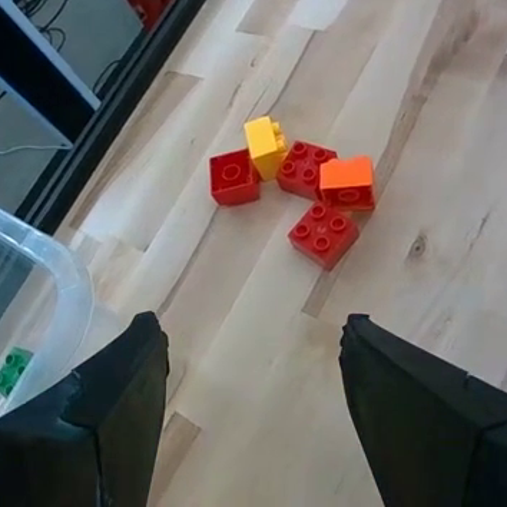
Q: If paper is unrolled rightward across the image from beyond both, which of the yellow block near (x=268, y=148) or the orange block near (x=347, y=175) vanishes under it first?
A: the yellow block
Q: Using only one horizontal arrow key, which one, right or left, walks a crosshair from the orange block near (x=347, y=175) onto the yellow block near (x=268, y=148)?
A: left
